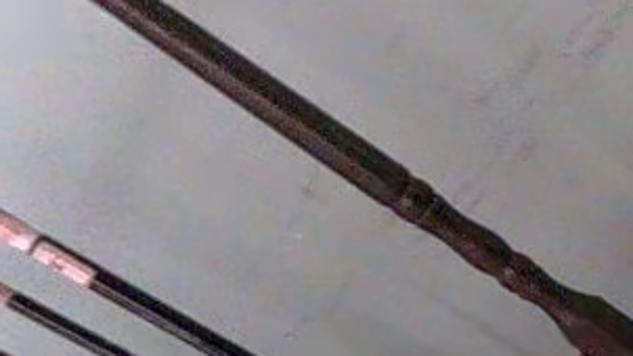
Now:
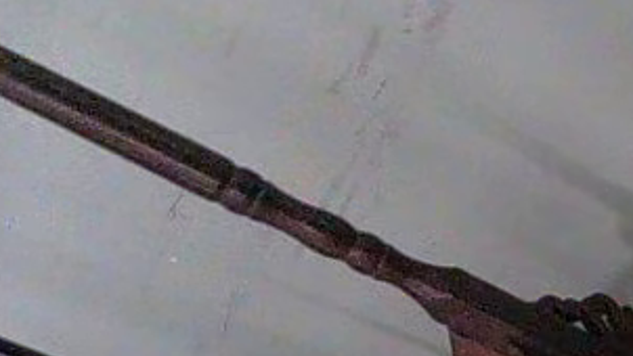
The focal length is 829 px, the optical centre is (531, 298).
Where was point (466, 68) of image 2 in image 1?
[615, 96]
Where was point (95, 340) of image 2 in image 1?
[207, 299]
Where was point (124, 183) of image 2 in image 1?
[266, 159]
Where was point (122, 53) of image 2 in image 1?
[291, 41]
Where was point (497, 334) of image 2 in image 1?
out of view
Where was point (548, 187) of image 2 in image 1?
out of view
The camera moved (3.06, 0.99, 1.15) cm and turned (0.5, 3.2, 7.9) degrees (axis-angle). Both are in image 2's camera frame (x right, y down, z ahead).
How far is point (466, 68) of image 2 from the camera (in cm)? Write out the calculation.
Same point in image 1: (615, 96)
Lens distortion: small
Corrected for the turn = (615, 96) rotated by (-0.5, -3.2, -7.9) degrees = (541, 98)
Shift in x = 541 - 466 = 75 px
Pixels from centre = 541 - 531 = 10 px
Depth = (focal length * move right - pixels from centre * move ahead) / shift = (829 * 3.06 - 10 * 1.15) / 75 = (2536.74 - 11.5) / 75 = 2525.24 / 75 = 33.7 cm
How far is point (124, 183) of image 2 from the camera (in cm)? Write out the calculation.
Same point in image 1: (266, 159)
Lens distortion: small
Corrected for the turn = (266, 159) rotated by (-0.5, -3.2, -7.9) degrees = (198, 205)
Shift in x = 198 - 124 = 74 px
Pixels from centre = 198 - 531 = -333 px
Depth = (focal length * move right - pixels from centre * move ahead) / shift = (829 * 3.06 - (-333) * 1.15) / 74 = (2536.74 - (-382.95)) / 74 = 2919.69 / 74 = 39.5 cm
